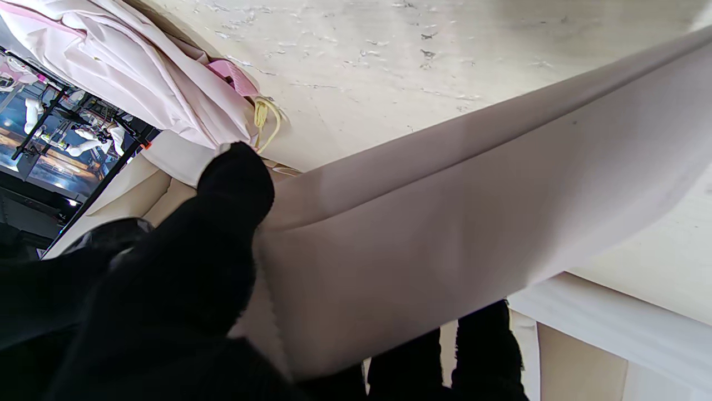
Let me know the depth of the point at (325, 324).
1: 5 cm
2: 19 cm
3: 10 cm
3
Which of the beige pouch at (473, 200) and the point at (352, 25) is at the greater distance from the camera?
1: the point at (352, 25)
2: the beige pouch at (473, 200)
1
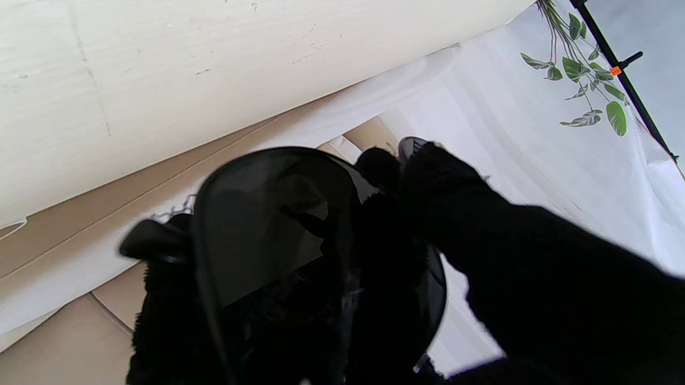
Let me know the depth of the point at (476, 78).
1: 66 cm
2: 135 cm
1
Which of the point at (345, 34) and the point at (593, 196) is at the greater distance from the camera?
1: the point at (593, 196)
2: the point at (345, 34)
1
